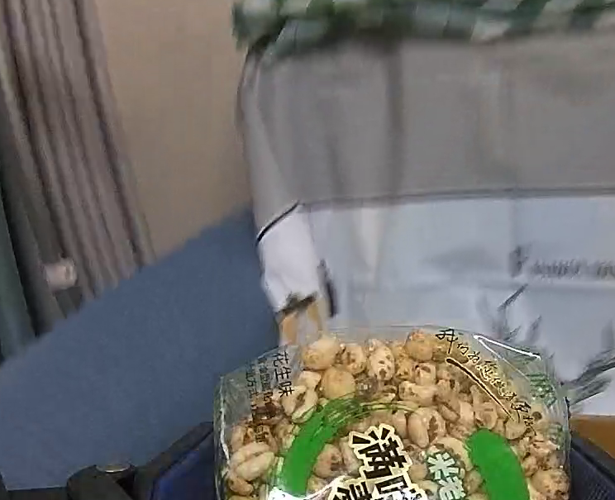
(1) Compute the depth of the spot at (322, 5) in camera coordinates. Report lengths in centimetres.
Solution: 59.6 centimetres
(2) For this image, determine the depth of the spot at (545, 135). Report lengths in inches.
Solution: 21.6 inches
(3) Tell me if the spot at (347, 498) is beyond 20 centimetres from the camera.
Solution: No
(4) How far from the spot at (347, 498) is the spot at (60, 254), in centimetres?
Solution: 88.0 centimetres
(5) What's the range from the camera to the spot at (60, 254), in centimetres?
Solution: 89.3 centimetres
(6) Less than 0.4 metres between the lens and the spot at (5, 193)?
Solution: No
